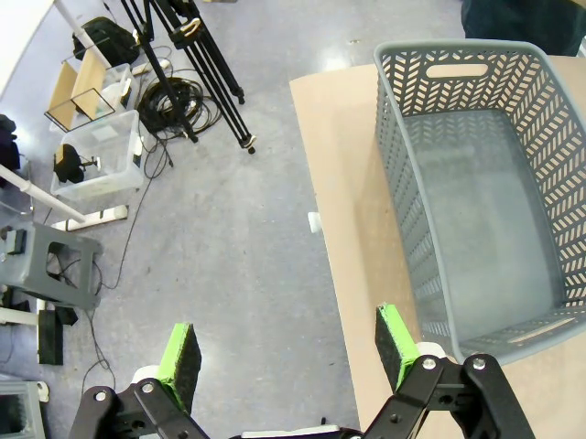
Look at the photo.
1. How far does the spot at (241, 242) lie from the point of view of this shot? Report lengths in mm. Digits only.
1316
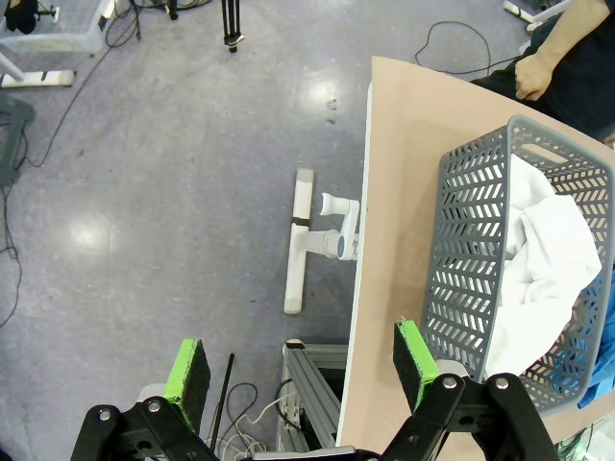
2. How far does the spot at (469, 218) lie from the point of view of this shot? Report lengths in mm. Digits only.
318
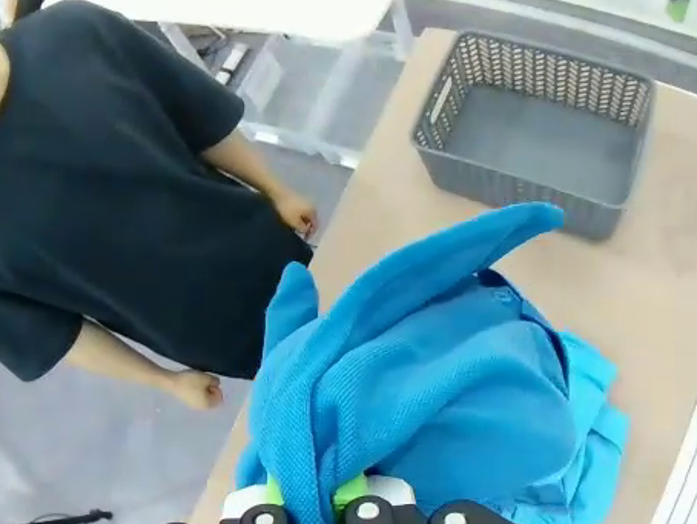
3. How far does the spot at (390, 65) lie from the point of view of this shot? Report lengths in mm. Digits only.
2031
